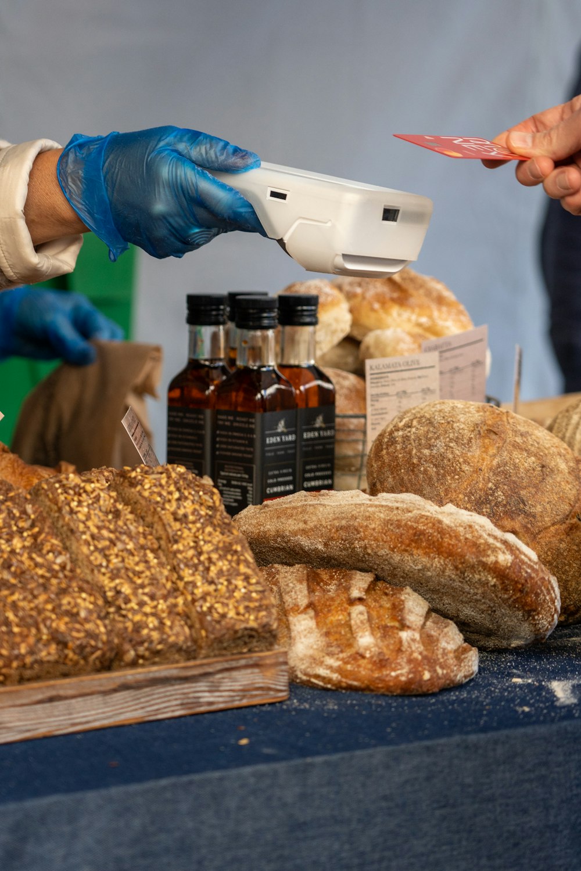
width of the dark glass bottle at [255, 414]?
A. 15 millimeters
B. 62 millimeters
C. 30 millimeters
D. 128 millimeters
B. 62 millimeters

Give your best guess for how wide the blue nitrile glove at [156, 188] is.
A. 198 millimeters
B. 97 millimeters
B. 97 millimeters

Find the depth of the dark glass bottle at [255, 414].
A. 1086 millimeters
B. 517 millimeters
A. 1086 millimeters

how long is the dark glass bottle at [255, 414]
A. 165 millimeters
B. 650 millimeters
C. 328 millimeters
A. 165 millimeters

